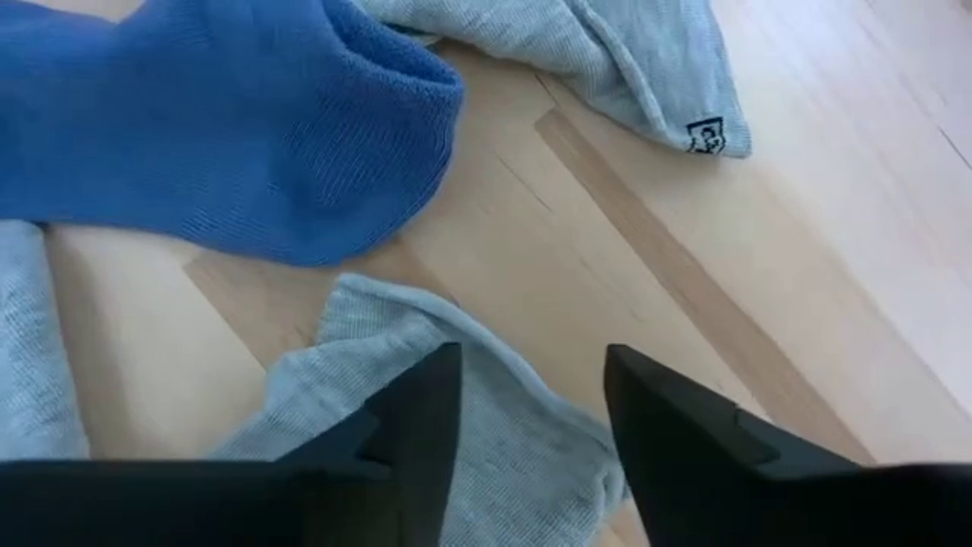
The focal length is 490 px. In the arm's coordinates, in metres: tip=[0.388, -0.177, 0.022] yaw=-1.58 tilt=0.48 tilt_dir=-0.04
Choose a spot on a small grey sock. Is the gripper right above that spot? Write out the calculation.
Small grey sock: pixel (501, 433)
Going straight down, the gripper lands at: (533, 362)
Gap right in the image ≈ -0.007 m
Gap up in the image ≈ -0.017 m
Image right, in the arm's axes = (cos(yaw), sin(yaw)) = (cos(-1.58), sin(-1.58)) = (-0.009, -1.000)
Image up, in the arm's axes = (-sin(yaw), cos(yaw)) = (1.000, -0.009)
Move = gap right · image right + gap up · image up = -0.007 · (-0.009, -1.000) + (-0.017) · (1.000, -0.009) = (-0.017, 0.007) m
Target = tip + move = (0.388, -0.177) + (-0.017, 0.007) = (0.371, -0.170) m
Length of the move = √((-0.017)² + 0.007²) = 0.018 m
Lined up (within 0.02 m)? 0.018 < 0.02, so yes
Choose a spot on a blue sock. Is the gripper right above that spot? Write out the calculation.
Blue sock: pixel (228, 137)
Going straight down, the gripper lands at: (533, 362)
Gap right in the image ≈ -0.062 m
Gap up in the image ≈ 0.045 m
Image right, in the arm's axes = (cos(yaw), sin(yaw)) = (cos(-1.58), sin(-1.58)) = (-0.009, -1.000)
Image up, in the arm's axes = (-sin(yaw), cos(yaw)) = (1.000, -0.009)
Move = gap right · image right + gap up · image up = -0.062 · (-0.009, -1.000) + 0.045 · (1.000, -0.009) = (0.046, 0.062) m
Target = tip + move = (0.388, -0.177) + (0.046, 0.062) = (0.434, -0.115) m
Length of the move = √(0.046² + 0.062²) = 0.077 m
Lined up (within 0.02 m)? 0.077 ≥ 0.02, so no
